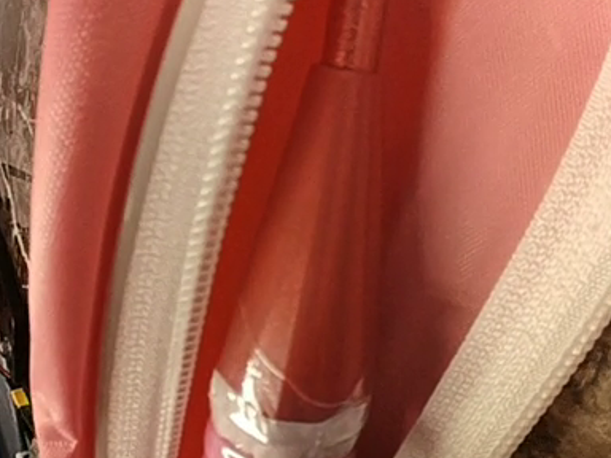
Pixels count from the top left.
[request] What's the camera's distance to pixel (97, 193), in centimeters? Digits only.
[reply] 8.4
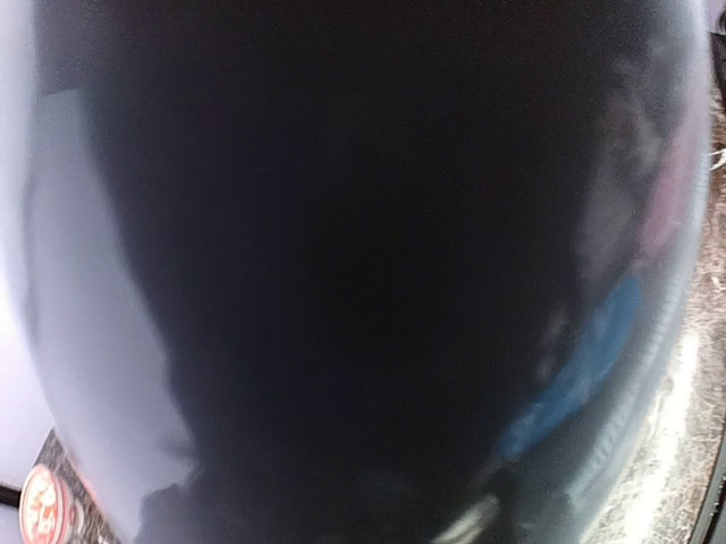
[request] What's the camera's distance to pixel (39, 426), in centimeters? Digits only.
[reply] 46.1
